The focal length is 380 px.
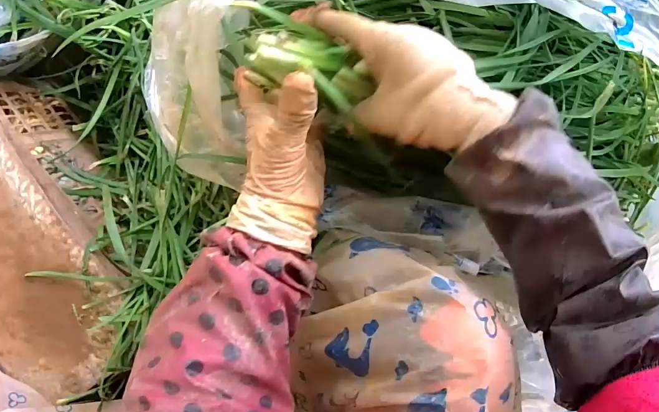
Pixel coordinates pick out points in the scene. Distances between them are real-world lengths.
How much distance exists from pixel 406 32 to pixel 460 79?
0.162ft

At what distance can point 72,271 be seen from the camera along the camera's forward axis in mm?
331

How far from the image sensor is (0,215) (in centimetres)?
30.2

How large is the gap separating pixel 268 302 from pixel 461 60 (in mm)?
210

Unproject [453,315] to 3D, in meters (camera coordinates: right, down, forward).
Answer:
(0.077, 0.065, 0.219)

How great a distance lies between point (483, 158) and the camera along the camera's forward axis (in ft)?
0.72

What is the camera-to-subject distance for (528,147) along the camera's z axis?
0.686 ft

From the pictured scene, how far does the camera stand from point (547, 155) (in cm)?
20.8

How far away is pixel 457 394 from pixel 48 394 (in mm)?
499

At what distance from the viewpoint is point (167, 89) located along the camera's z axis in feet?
0.96

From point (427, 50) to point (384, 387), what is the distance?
0.717 ft

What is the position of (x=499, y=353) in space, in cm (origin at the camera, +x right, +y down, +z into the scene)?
(11.1, 9.0, 21.3)

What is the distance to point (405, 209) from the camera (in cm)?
37.9

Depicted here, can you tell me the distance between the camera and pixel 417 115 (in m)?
0.24

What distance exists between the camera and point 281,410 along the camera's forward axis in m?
0.24

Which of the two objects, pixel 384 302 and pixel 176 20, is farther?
pixel 176 20

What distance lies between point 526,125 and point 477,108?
0.110 ft

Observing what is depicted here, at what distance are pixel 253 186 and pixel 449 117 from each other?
0.451 feet

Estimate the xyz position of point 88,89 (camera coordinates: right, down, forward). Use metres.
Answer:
(-0.380, -0.195, 0.506)
